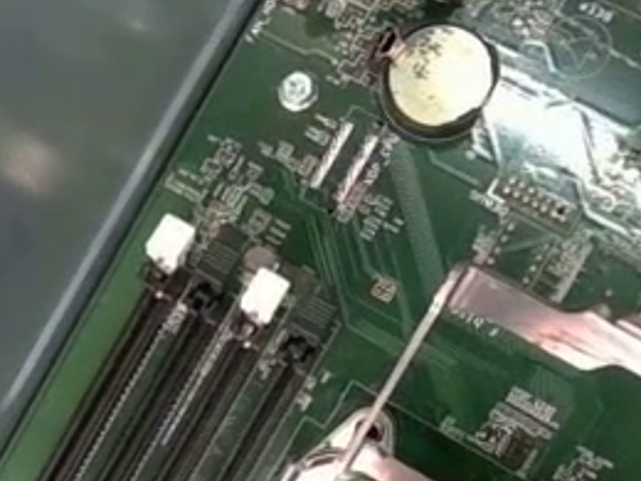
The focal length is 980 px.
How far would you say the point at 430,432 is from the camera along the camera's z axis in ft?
0.626

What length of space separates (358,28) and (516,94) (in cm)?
3.4

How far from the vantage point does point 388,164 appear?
200 millimetres

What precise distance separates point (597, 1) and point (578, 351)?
0.089 meters

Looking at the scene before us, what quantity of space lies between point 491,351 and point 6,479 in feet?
0.332

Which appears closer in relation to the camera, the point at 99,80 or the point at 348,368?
the point at 99,80

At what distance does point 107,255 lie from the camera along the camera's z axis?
199mm

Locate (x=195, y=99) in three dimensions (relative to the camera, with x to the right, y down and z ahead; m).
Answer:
(-0.026, -0.028, 0.203)

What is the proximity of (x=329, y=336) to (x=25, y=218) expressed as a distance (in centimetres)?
6.5

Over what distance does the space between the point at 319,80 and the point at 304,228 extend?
0.099 ft

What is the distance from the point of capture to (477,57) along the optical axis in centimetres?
19.7

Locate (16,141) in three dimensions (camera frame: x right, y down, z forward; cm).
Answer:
(-4.4, -1.4, 14.2)

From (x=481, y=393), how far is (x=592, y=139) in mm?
53

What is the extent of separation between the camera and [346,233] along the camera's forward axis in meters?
0.198

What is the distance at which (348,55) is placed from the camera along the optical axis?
20.5 centimetres

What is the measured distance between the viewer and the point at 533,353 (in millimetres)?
193

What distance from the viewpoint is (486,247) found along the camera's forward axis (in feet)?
0.645

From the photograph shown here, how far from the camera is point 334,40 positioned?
0.673 ft

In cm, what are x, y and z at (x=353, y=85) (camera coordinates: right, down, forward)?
(0.6, -3.0, 20.3)
